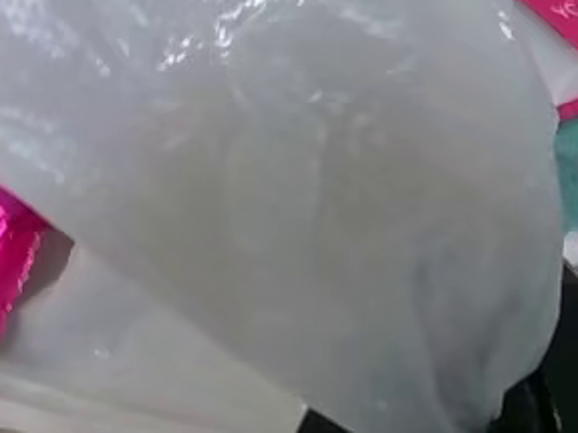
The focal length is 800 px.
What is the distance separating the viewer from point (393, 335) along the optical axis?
6.5 centimetres

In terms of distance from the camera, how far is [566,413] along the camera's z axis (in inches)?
2.38

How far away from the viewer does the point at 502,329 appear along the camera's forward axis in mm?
64

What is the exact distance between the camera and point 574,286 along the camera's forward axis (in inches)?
2.62

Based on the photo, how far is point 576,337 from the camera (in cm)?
6.4

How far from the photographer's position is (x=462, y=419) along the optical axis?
0.064m

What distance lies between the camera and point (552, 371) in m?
0.062

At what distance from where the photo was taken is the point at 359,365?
64 mm

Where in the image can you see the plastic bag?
(184,57)

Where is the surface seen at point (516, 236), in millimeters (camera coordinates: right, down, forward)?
(19, 2, 66)
